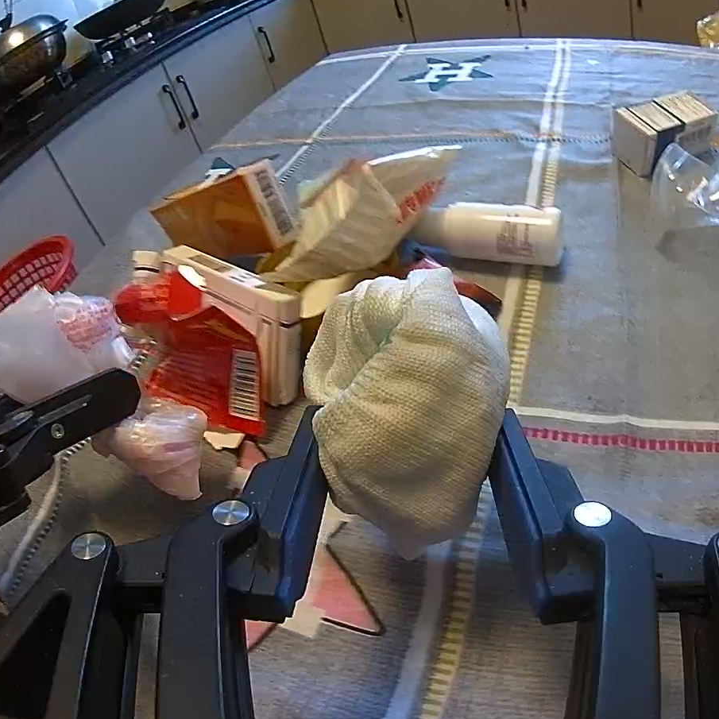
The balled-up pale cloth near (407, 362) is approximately 4 centimetres in width.
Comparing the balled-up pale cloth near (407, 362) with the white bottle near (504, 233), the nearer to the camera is the balled-up pale cloth.
